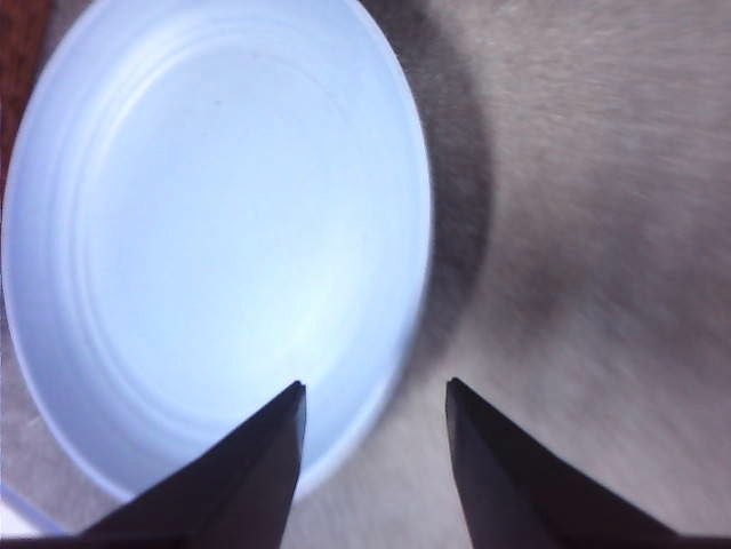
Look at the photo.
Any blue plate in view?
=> yep
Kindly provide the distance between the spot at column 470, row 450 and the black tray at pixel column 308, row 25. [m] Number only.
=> no black tray in this image
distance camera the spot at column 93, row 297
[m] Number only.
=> 0.229
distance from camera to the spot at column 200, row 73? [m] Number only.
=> 0.214
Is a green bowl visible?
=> nope
